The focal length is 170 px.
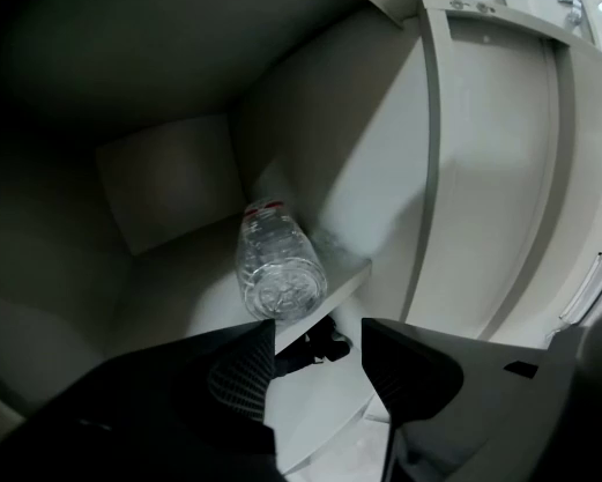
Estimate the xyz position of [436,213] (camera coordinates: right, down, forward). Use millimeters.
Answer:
(81, -17, 87)

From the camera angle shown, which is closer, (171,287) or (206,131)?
(171,287)

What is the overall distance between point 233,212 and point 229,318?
1.087 ft

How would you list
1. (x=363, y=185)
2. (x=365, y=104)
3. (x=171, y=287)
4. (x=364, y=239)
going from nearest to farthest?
(x=365, y=104), (x=363, y=185), (x=364, y=239), (x=171, y=287)

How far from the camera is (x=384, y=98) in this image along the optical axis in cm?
9.8

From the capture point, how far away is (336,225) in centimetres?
19.8

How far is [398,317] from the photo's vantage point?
0.557 feet

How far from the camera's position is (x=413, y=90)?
7.9cm

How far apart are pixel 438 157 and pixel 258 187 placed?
31.0cm

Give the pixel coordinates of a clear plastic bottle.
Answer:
(280, 269)

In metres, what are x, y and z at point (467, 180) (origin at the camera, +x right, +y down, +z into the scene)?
(0.107, -0.039, 0.081)

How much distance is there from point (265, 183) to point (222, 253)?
0.142 metres

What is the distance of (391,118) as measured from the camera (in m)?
0.102

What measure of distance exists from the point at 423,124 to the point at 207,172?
0.422 meters

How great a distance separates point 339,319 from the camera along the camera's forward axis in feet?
0.899

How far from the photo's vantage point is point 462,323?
120mm

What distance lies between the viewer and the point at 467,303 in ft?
0.369

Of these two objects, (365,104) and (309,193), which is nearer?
(365,104)
